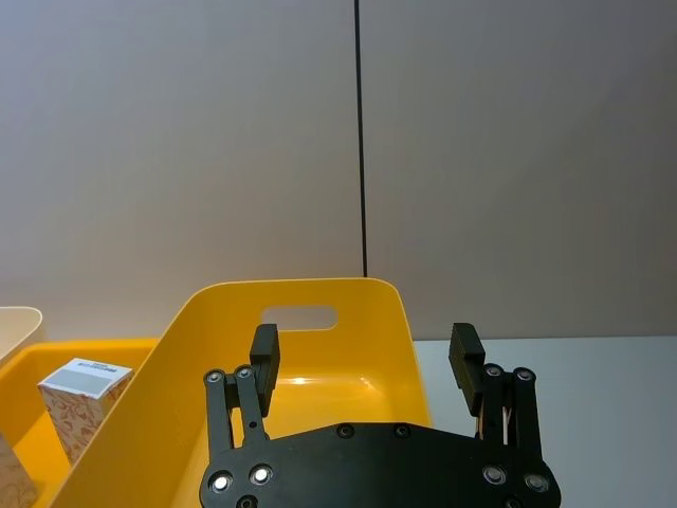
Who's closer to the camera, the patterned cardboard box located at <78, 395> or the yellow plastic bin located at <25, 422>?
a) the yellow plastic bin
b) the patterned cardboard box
b) the patterned cardboard box
